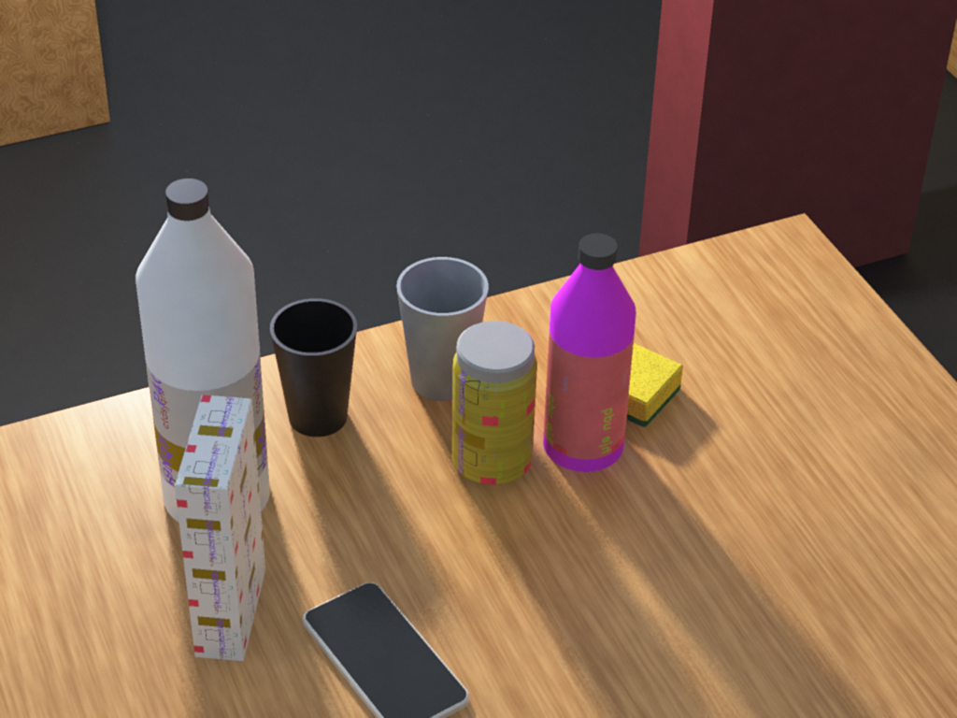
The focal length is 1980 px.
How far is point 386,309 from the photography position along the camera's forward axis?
3.263 metres

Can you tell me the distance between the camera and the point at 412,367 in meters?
1.718

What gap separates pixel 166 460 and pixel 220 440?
16.8 cm

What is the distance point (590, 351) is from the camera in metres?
1.577

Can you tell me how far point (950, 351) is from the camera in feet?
10.532

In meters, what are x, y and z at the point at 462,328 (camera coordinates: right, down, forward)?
(-0.014, -0.026, 1.667)

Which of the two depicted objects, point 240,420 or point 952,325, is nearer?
point 240,420

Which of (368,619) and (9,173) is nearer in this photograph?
(368,619)

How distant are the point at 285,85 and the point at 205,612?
2.383 m

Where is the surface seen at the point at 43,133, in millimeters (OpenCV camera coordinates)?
(-789, -409, 3598)

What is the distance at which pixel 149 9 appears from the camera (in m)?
3.935

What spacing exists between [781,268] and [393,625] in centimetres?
57.4

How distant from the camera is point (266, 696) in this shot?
148.4 centimetres

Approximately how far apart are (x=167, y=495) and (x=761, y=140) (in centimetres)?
168.7

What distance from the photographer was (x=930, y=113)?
3.197 meters

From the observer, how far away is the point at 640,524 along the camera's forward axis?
5.326ft

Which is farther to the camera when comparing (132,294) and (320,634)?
(132,294)
